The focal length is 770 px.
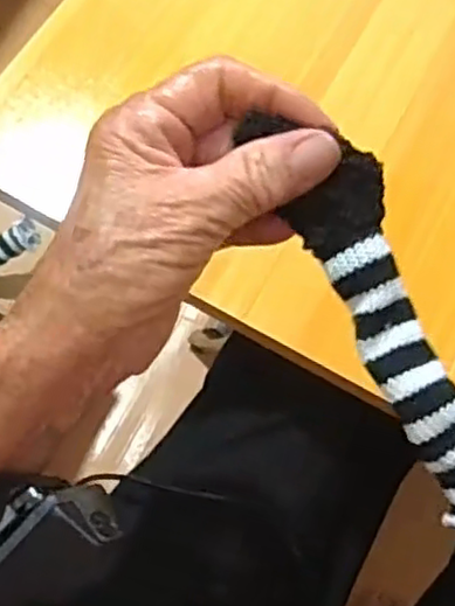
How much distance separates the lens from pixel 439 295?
42.3cm

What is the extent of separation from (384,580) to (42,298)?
31.3cm

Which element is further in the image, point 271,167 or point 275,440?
point 275,440

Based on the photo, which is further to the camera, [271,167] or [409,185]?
[409,185]

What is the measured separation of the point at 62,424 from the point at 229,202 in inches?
3.99

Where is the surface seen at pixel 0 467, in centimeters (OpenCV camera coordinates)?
(-8.3, 6.1, 27.4)

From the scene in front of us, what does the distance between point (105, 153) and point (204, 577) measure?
0.241m

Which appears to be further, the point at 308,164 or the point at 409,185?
the point at 409,185

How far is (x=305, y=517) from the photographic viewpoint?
0.423m

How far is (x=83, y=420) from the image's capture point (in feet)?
0.945

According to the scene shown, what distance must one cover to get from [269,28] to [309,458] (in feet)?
0.856

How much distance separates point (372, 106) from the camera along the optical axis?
469 mm

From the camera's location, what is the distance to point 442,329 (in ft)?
1.356

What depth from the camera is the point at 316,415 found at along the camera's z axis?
0.418 m

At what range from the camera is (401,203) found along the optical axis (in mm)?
447

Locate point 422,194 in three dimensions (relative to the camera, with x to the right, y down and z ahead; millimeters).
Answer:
(110, -61, 450)

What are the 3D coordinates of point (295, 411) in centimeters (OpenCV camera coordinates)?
(3.6, 6.0, 41.7)

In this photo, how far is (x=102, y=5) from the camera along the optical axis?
470 mm

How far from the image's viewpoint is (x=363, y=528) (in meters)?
0.471

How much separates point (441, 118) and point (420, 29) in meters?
0.067

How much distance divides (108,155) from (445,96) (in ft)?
0.915
